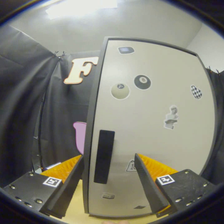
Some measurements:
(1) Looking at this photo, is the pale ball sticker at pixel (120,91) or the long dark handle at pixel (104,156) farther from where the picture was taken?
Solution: The pale ball sticker
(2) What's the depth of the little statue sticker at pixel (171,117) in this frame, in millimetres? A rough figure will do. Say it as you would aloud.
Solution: One hundred ninety-nine millimetres
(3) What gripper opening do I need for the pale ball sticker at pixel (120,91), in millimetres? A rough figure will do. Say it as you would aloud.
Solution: Forty-one millimetres
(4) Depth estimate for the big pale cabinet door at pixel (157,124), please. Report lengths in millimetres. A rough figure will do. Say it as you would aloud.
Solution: Two hundred one millimetres
